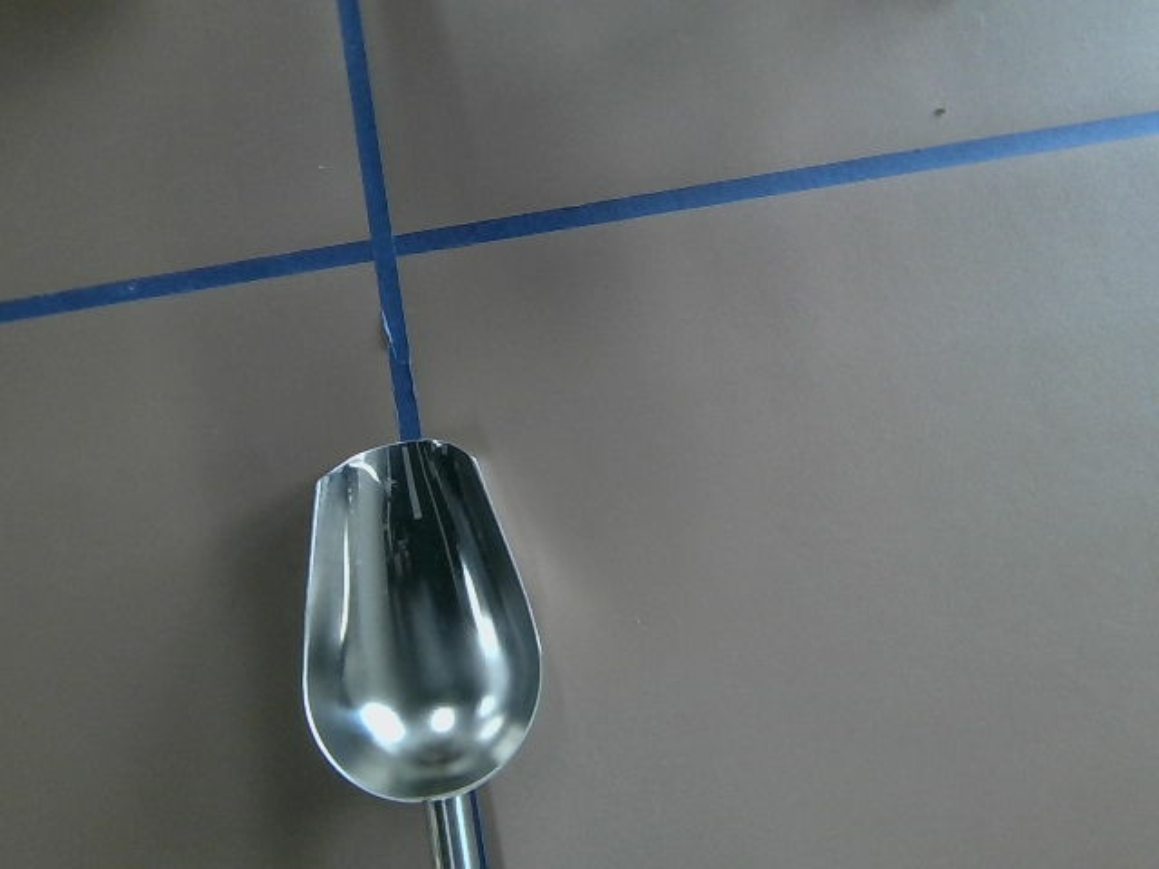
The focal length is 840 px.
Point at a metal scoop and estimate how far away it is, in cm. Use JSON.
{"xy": [421, 668], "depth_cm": 34.9}
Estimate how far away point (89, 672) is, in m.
0.383
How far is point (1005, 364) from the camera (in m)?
0.373
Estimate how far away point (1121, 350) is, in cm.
37.2
